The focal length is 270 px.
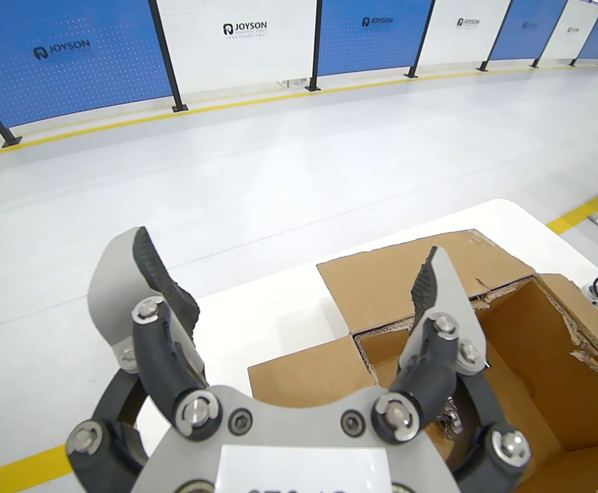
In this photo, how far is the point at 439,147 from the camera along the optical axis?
2.17 meters

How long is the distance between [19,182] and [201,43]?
1.75m

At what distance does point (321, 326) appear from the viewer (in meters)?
0.48

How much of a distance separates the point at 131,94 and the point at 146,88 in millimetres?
138

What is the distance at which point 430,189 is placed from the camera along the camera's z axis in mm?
1814

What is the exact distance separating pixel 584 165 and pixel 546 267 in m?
2.57

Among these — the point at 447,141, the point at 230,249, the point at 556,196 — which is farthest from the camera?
the point at 447,141

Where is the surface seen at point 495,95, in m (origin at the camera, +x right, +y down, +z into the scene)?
(2.362, -1.813, 3.042)

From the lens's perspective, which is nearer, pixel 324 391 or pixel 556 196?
pixel 324 391

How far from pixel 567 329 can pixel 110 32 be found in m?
2.84

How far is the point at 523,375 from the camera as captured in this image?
1.397 ft

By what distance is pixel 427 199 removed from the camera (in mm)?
1744

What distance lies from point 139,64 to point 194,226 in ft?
5.37

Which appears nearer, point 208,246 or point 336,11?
point 208,246

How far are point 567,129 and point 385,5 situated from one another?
2.28m

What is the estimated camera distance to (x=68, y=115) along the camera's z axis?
2127mm

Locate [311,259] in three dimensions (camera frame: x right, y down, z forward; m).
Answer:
(0.065, 0.067, 1.393)

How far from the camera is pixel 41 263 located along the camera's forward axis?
1.29 meters

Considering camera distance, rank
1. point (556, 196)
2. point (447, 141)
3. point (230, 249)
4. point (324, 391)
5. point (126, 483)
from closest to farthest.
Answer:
point (126, 483), point (324, 391), point (230, 249), point (556, 196), point (447, 141)

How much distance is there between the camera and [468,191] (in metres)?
1.82

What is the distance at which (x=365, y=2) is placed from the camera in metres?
2.42

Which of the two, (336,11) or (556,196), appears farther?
(336,11)

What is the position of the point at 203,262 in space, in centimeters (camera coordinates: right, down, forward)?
(-48.2, 8.3, 133.9)
